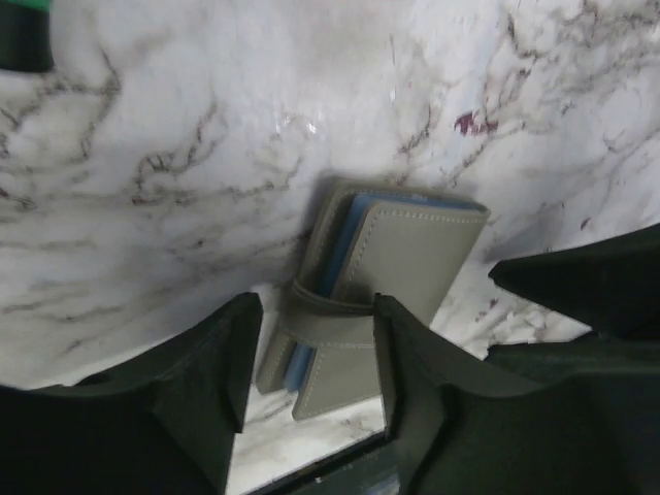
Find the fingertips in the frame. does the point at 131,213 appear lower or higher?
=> higher
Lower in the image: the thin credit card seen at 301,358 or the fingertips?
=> the thin credit card seen at 301,358
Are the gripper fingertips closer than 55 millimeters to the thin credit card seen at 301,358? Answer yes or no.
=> yes
